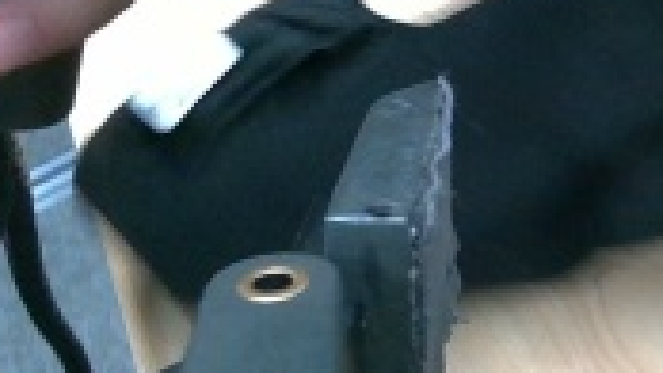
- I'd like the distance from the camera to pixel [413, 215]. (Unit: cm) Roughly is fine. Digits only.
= 7
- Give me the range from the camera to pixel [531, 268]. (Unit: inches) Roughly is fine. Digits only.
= 9
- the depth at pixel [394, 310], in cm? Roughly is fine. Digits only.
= 7
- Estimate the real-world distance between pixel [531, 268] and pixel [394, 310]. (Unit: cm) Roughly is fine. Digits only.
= 16
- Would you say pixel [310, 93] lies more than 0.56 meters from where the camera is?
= No
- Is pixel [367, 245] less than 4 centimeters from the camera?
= No
